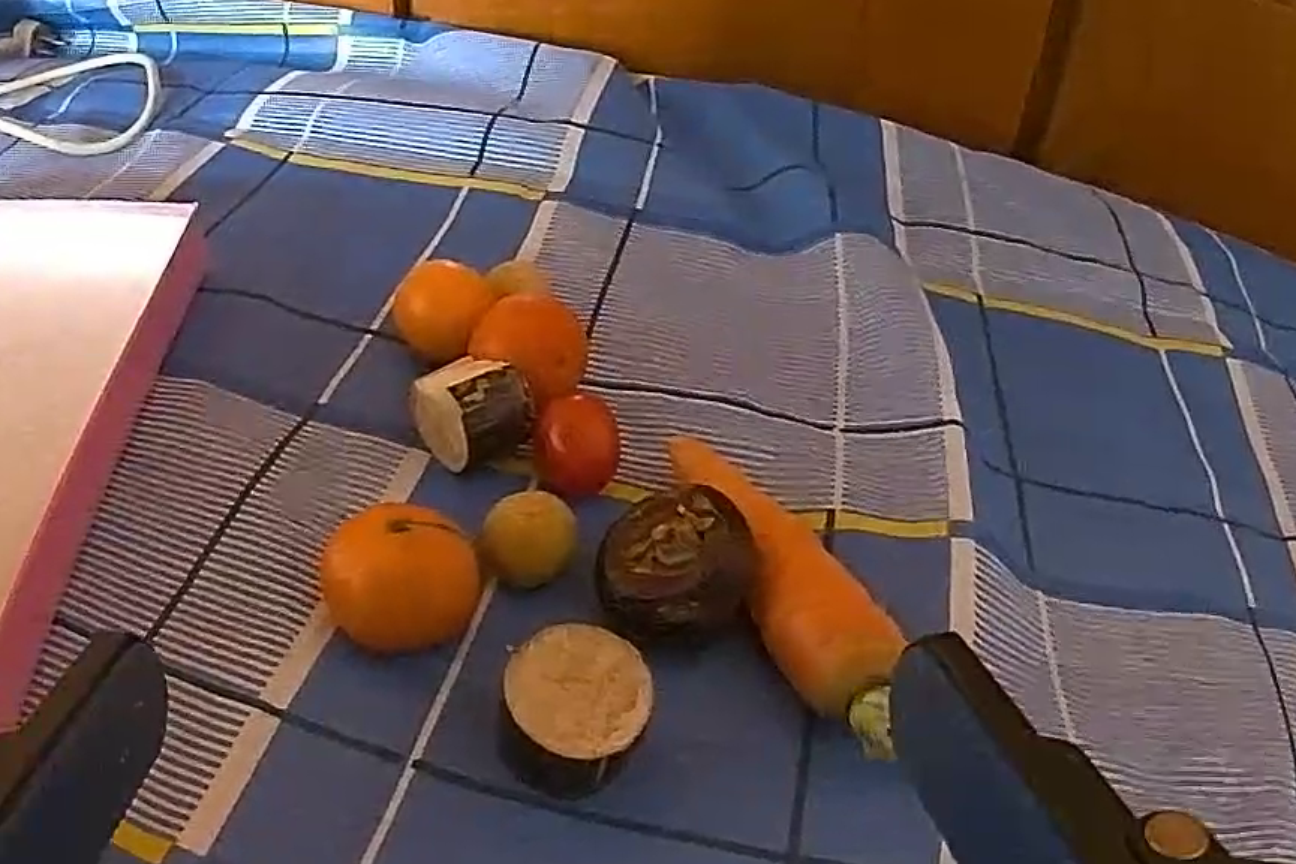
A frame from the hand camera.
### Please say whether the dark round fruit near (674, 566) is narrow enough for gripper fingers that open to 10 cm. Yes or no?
Yes

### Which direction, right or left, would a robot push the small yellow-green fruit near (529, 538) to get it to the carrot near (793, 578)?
Right

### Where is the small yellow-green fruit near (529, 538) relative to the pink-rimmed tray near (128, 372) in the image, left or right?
Right

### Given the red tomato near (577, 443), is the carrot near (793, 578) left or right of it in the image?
Right

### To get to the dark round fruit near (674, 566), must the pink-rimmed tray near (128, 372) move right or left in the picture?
Right

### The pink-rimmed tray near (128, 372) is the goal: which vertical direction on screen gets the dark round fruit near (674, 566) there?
Up

